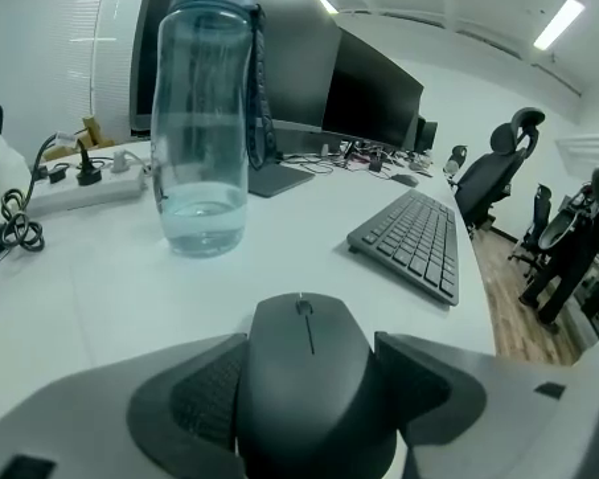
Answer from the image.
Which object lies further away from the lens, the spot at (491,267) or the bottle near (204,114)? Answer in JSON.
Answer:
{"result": "spot at (491,267)"}
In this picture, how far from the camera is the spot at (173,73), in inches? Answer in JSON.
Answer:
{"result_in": 4.0}
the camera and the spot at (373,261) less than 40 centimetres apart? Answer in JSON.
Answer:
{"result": true}
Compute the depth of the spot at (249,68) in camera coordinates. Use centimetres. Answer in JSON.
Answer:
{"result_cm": 12.2}
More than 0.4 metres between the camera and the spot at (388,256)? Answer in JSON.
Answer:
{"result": false}
